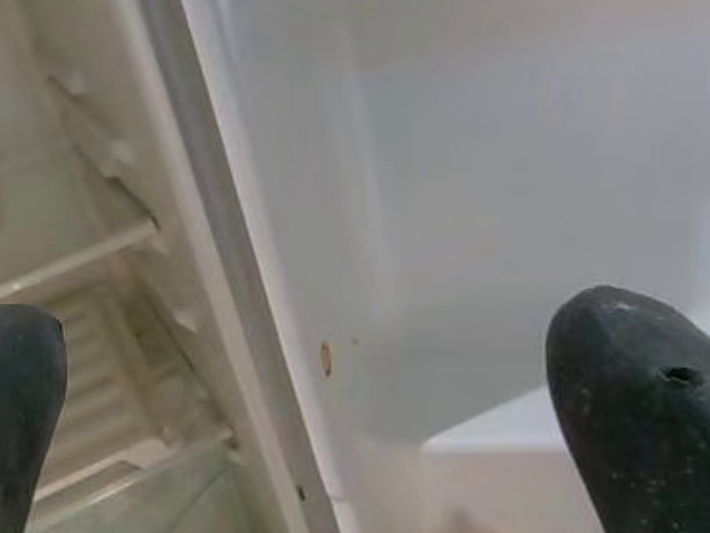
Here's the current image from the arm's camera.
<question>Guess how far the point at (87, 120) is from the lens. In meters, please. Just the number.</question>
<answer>0.504</answer>
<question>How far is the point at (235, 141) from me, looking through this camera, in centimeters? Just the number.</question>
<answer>23.5</answer>
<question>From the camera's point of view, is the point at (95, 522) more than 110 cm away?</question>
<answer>no</answer>
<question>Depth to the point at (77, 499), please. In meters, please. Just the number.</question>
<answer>0.509</answer>
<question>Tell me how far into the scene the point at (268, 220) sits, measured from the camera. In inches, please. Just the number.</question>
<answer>9.8</answer>
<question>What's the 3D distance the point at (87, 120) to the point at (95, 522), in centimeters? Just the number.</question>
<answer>27.9</answer>
